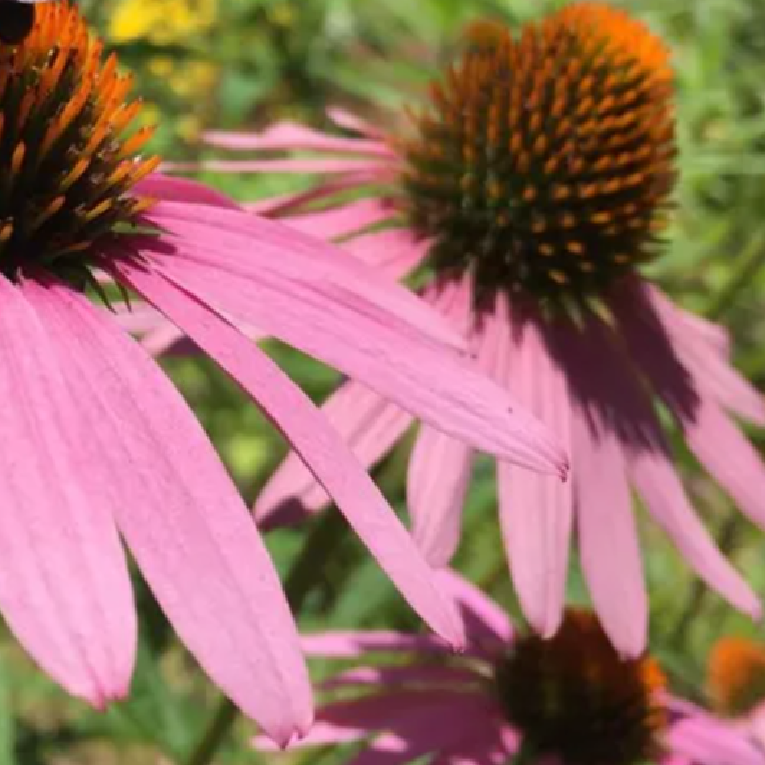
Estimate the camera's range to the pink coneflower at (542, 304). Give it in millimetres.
approx. 291 mm

